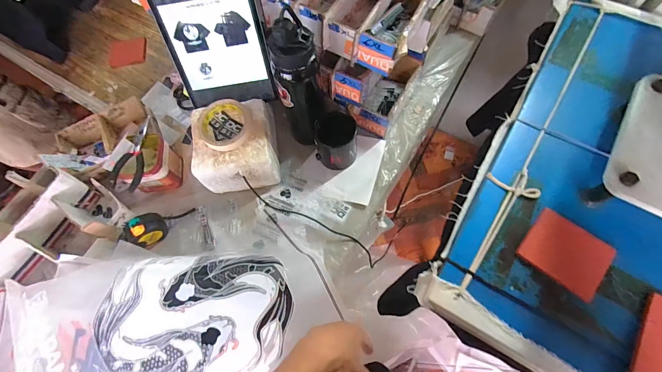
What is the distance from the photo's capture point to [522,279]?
40.3 centimetres

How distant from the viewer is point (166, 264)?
21.28 inches

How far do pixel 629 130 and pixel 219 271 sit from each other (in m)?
0.61

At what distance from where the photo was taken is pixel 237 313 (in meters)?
0.52

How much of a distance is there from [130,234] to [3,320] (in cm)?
21.9

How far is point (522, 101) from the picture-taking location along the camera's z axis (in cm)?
51.1

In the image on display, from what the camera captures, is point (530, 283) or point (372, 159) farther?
point (372, 159)

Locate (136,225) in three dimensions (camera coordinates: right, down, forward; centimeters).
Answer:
(-34.8, 7.0, 58.6)

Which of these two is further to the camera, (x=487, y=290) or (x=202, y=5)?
(x=202, y=5)

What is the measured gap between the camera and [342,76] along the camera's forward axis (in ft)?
1.90

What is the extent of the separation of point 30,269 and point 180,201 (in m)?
0.28

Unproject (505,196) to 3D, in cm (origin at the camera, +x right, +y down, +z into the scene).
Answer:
(23.7, 1.4, 44.4)

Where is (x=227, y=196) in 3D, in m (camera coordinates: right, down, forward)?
(-0.213, 0.022, 0.671)

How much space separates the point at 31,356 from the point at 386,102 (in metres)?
0.74

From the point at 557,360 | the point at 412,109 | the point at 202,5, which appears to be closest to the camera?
the point at 557,360

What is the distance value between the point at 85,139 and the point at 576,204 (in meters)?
0.90

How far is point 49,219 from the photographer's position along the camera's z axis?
0.60 m

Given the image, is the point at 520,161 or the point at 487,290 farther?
the point at 520,161

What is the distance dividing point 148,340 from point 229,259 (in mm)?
161

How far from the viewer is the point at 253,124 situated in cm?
58.4

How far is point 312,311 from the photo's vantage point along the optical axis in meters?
0.64

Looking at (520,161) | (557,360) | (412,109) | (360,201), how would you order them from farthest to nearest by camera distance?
1. (412,109)
2. (360,201)
3. (520,161)
4. (557,360)

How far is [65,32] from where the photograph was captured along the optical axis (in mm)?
884
